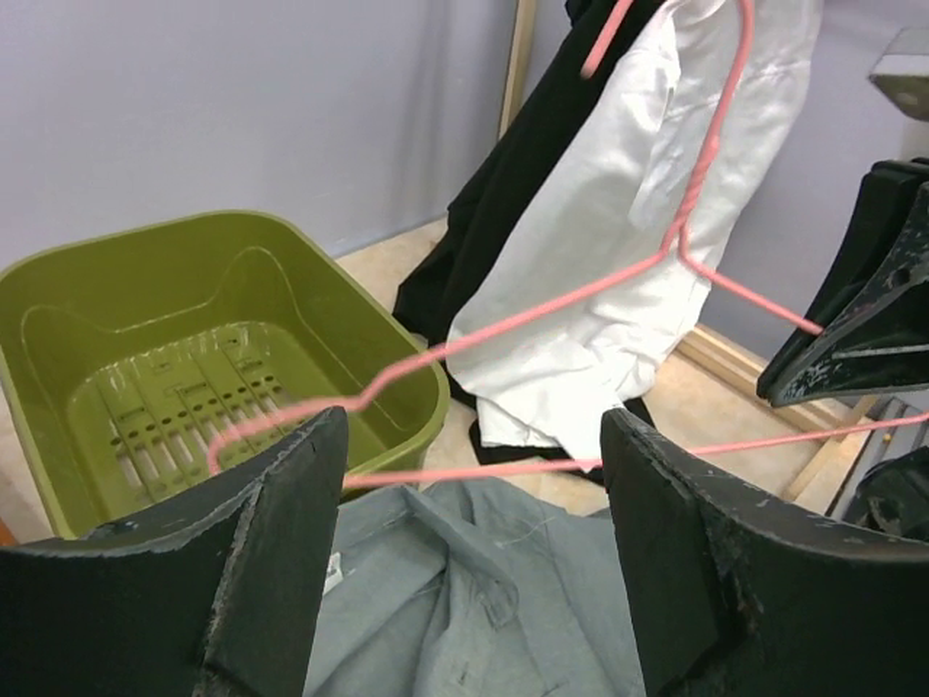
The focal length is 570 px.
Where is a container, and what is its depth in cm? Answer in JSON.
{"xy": [150, 337], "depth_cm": 62.6}
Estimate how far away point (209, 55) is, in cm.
62.0
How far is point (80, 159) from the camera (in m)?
0.583
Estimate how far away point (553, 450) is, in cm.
61.7
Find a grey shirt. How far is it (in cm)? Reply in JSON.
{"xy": [472, 588], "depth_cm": 42.6}
